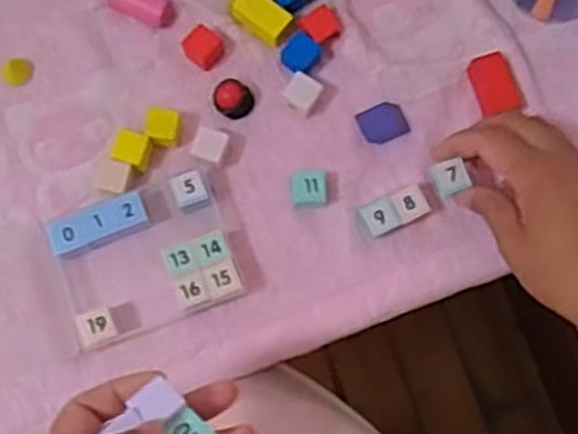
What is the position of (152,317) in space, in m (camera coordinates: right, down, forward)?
(-0.089, 0.065, 0.533)

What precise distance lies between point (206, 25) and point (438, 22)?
0.16 meters

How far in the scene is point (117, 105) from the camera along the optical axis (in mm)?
566

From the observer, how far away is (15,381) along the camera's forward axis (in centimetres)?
52.0

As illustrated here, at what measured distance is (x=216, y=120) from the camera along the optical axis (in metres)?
0.56

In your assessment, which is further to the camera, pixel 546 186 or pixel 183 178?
pixel 183 178

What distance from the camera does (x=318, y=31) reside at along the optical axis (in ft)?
1.85

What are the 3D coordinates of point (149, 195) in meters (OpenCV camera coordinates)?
(-0.094, -0.014, 0.551)

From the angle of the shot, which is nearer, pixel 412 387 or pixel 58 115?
pixel 58 115

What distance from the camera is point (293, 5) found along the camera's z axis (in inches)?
22.31

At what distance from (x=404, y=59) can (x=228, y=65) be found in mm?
122

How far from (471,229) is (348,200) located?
3.28 inches

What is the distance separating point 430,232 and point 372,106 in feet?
0.31

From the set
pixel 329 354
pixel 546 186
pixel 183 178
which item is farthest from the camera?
pixel 329 354

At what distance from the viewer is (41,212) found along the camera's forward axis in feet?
1.79

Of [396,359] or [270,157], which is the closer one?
[270,157]

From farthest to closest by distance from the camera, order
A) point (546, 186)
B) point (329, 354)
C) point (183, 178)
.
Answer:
point (329, 354) > point (183, 178) > point (546, 186)

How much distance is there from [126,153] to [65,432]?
211mm

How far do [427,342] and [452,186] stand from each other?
58.0 centimetres

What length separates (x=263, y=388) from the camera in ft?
1.77

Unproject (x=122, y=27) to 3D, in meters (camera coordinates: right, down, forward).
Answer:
(-0.117, -0.133, 0.577)

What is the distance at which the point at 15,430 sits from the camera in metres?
0.51

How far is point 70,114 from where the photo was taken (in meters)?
0.56
